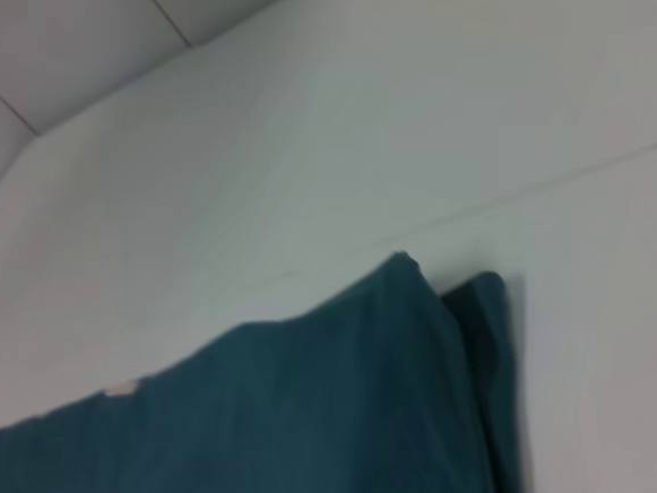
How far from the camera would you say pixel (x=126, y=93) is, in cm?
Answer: 108.7 centimeters
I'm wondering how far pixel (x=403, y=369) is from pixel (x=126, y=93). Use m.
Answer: 0.874 meters
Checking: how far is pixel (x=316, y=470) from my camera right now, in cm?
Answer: 33.6 centimeters
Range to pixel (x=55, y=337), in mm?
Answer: 627 millimeters
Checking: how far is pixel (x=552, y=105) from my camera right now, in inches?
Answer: 17.6 inches
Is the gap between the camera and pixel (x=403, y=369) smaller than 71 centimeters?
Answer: yes
